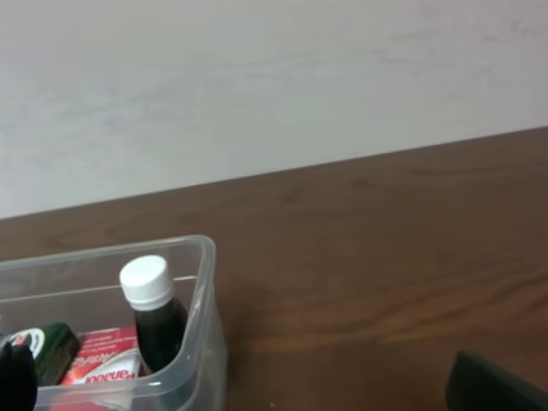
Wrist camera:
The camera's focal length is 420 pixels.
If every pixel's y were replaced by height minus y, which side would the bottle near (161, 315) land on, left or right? left
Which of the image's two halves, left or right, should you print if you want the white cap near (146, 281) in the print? left
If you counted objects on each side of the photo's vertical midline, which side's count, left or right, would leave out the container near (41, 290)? right
